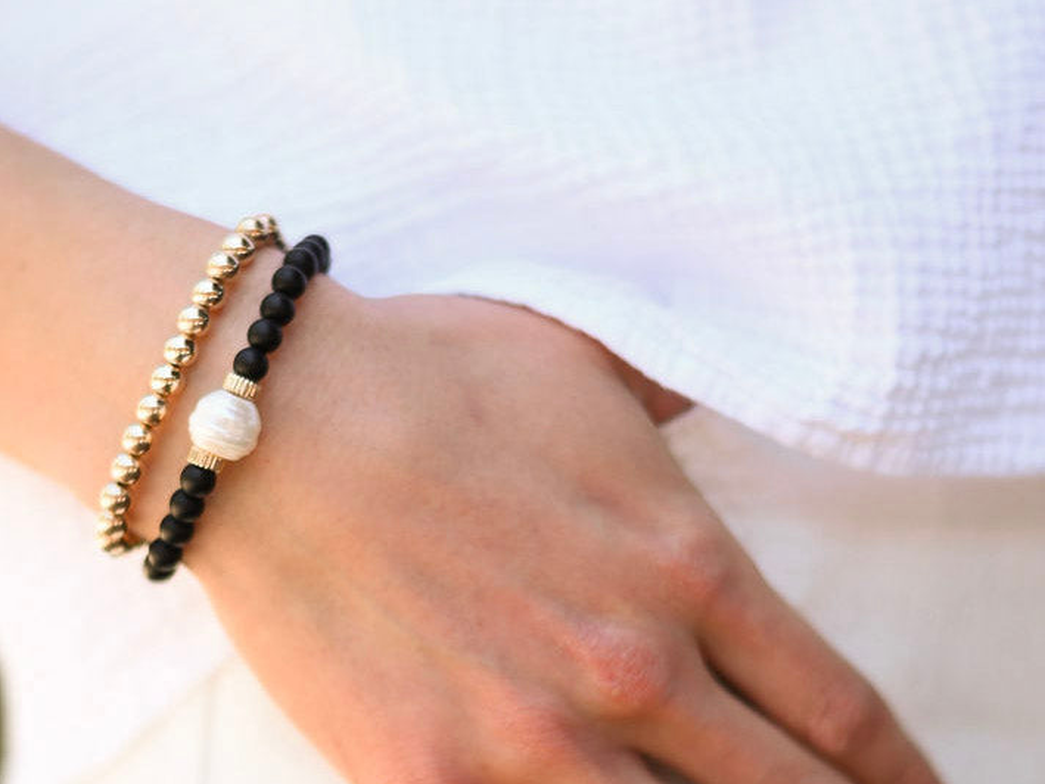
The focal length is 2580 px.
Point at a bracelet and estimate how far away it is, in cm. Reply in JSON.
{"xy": [233, 408], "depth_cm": 40.4}
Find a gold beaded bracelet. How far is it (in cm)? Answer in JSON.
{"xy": [174, 375], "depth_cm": 41.2}
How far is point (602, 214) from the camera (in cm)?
42.4
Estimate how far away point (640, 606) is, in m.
0.412
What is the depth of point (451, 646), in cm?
41.1
